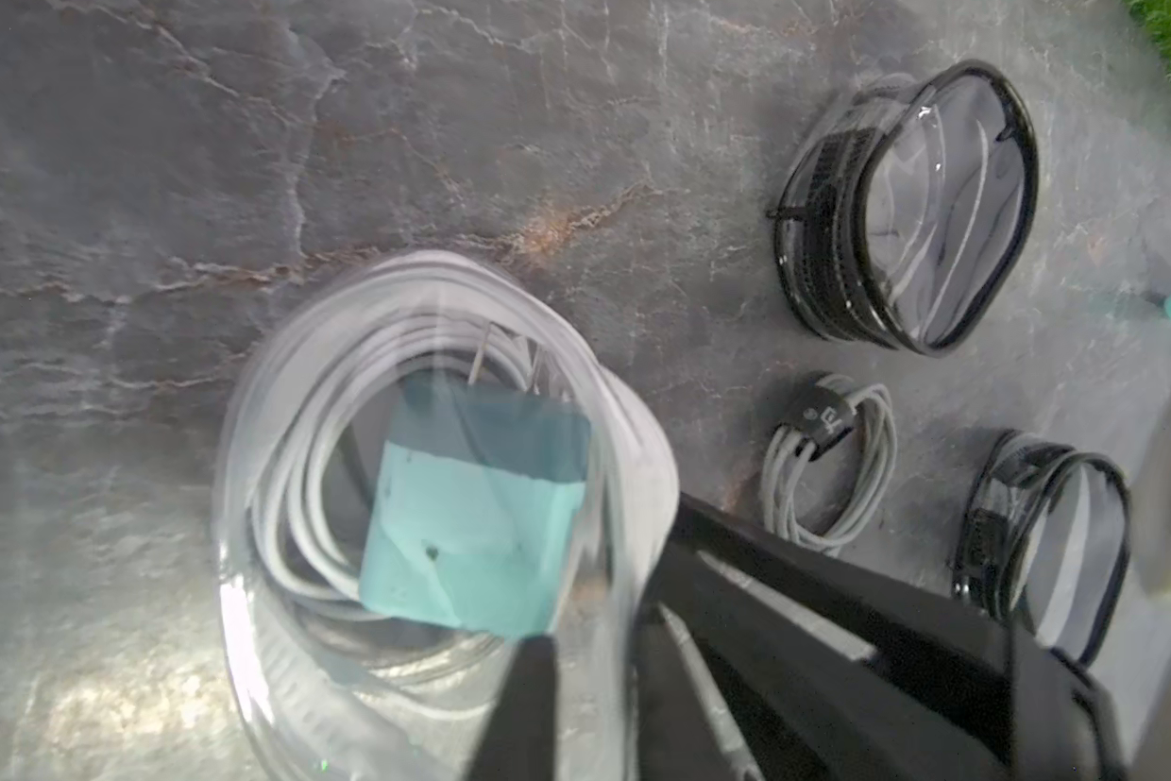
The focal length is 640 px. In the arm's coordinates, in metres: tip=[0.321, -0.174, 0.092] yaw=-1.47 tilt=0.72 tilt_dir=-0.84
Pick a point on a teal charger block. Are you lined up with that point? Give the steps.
Teal charger block: pixel (500, 569)
Spot straight below the gripper: (496, 597)
Error right in the picture ≈ 0.001 m
Error up in the picture ≈ 0.005 m
Picture right, in the arm's axes = (cos(yaw), sin(yaw)) = (cos(-1.47), sin(-1.47)) = (0.101, -0.995)
Picture up, in the arm's axes = (-sin(yaw), cos(yaw)) = (0.995, 0.101)
Move = error right × picture right + error up × picture up = 0.001 × (0.101, -0.995) + 0.005 × (0.995, 0.101) = (0.005, 0.000) m
Target = tip + move = (0.321, -0.174) + (0.005, 0.000) = (0.326, -0.174) m
Distance to move = √(0.005² + 0.000²) = 0.005 m
Lined up (within 0.02 m)? 0.005 < 0.02, so yes
